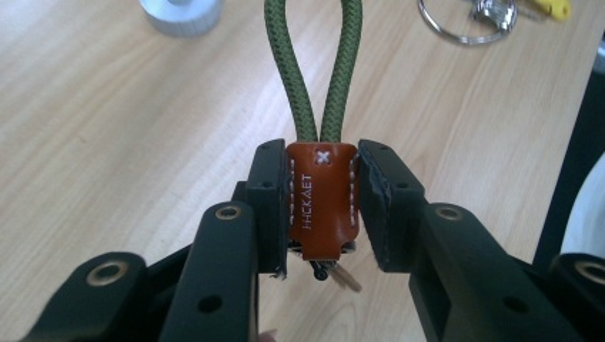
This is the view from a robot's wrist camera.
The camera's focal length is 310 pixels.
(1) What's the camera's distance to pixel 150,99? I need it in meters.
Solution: 0.222 m
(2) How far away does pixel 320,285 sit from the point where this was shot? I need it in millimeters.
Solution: 194 mm
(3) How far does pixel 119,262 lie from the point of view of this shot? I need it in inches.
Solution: 2.4 in
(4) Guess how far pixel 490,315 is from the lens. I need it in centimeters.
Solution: 4.9 cm
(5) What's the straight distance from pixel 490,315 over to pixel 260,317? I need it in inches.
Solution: 6.3 in
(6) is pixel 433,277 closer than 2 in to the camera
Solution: no
